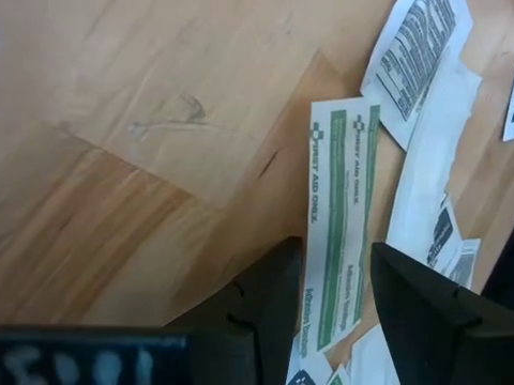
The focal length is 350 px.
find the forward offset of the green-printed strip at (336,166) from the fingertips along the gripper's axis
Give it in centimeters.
0.6 cm.
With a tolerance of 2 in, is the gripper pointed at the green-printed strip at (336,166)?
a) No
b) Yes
b) Yes
